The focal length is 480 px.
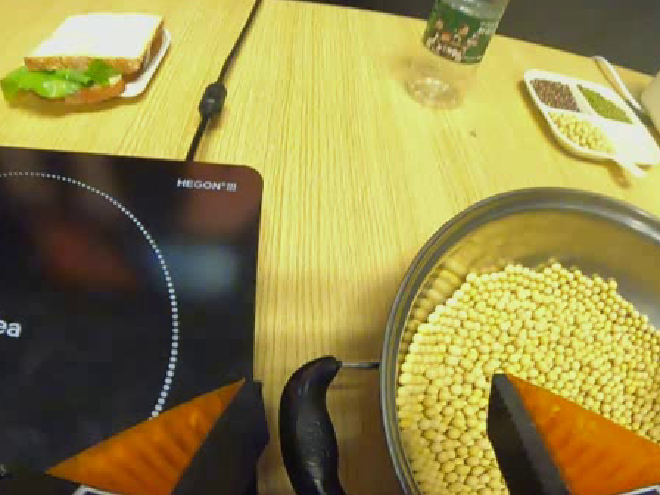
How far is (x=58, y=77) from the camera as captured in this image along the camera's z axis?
312mm

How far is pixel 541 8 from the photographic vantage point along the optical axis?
0.529m

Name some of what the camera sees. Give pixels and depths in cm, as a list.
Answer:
- bench (313, 142): 35.6 cm
- induction cooktop (18, 304): 18.4 cm
- steel pot (578, 363): 24.8 cm

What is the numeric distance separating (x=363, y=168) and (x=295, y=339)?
163 mm

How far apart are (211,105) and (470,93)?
0.894 ft

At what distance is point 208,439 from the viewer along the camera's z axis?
119mm

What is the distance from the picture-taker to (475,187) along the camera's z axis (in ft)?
1.176

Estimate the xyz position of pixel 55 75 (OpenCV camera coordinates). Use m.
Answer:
(-0.228, -0.147, 0.312)

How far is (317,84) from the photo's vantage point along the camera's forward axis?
407 mm

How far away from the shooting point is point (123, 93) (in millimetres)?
341

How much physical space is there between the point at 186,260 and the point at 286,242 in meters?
0.082

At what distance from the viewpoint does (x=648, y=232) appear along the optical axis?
25.9cm

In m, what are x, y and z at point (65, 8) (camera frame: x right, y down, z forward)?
(-0.334, -0.312, 0.437)

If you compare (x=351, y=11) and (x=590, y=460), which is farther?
(x=351, y=11)

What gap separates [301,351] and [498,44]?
53.7 cm

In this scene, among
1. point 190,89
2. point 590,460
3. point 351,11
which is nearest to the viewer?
point 590,460

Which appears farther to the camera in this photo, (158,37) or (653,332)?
(158,37)

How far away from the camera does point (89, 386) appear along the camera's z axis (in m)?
0.171
